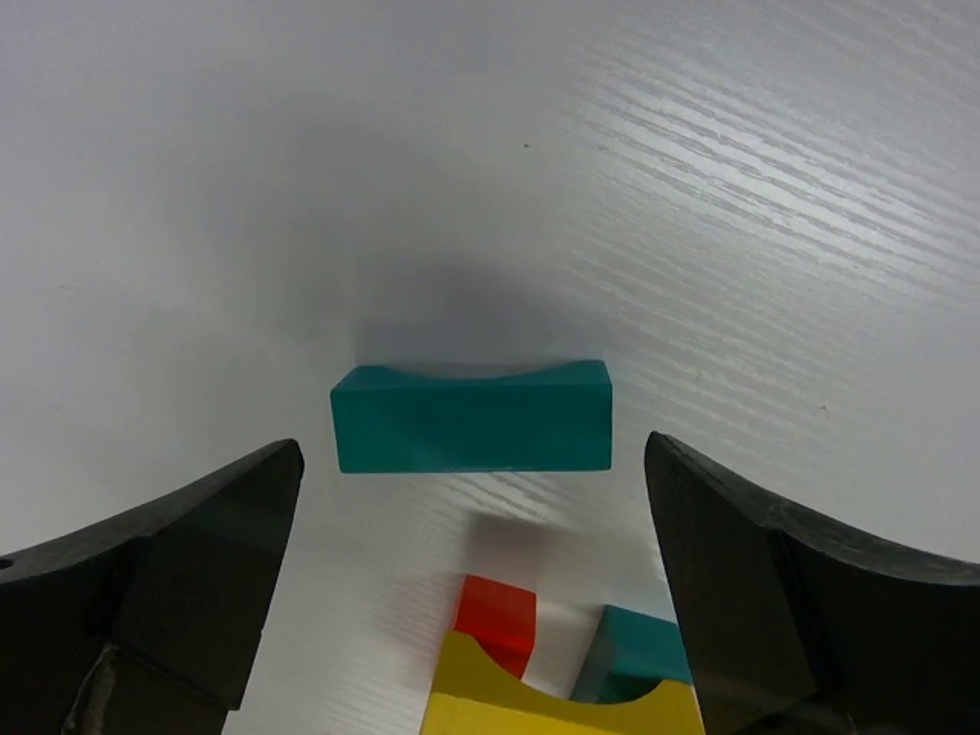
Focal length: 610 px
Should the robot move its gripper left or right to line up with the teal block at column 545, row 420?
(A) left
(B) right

(B) right

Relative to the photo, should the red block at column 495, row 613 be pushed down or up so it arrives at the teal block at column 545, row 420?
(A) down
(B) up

(B) up

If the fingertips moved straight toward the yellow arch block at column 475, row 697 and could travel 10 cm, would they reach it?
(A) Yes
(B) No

(A) Yes

